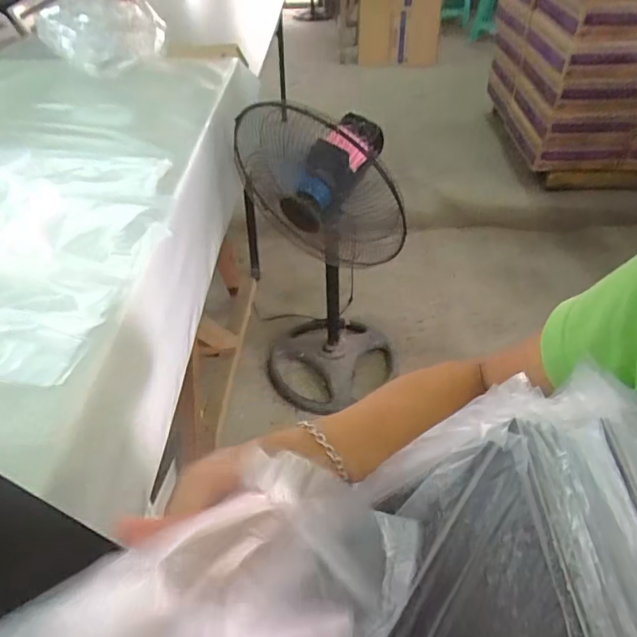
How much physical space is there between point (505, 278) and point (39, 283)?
1.52 m

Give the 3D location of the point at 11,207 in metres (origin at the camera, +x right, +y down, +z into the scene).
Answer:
(-0.394, -0.142, 0.648)

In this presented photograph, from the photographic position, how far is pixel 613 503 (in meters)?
0.23

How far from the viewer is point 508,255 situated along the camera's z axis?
1816mm

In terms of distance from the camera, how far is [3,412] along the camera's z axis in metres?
0.43

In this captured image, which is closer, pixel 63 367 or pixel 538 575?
pixel 538 575

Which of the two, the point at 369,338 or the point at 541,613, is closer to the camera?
the point at 541,613

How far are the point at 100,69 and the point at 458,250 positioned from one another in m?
1.28

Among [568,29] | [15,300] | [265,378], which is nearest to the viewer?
[15,300]

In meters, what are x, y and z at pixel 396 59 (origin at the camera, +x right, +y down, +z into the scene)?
(0.395, -1.306, 2.544)

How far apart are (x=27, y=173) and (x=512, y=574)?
0.76 meters

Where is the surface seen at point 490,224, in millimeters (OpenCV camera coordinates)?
(665, -363, 1957)

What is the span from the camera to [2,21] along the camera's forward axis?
5.199 feet

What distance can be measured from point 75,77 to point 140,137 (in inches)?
16.63

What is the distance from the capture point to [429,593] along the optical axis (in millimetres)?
267

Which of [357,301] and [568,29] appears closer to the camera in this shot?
[357,301]

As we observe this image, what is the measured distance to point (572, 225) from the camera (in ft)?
6.23

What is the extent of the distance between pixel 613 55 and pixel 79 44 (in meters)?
1.49

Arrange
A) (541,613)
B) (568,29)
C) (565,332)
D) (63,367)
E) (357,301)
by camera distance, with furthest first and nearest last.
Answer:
(568,29) > (357,301) > (63,367) > (565,332) > (541,613)

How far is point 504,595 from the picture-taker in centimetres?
23.4

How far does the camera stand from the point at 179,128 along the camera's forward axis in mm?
877

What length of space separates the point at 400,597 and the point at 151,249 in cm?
47.0

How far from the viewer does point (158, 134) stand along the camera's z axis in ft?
2.81
